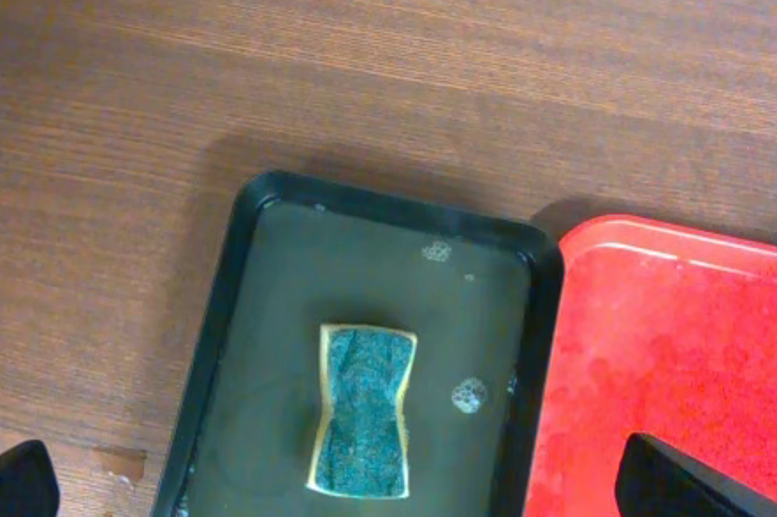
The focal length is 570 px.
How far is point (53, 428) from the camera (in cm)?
34.2
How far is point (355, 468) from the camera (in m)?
0.305
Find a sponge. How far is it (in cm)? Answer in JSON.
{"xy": [361, 470], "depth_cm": 30.5}
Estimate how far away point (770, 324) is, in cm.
34.7
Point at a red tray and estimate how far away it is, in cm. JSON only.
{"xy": [728, 338], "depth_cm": 34.6}
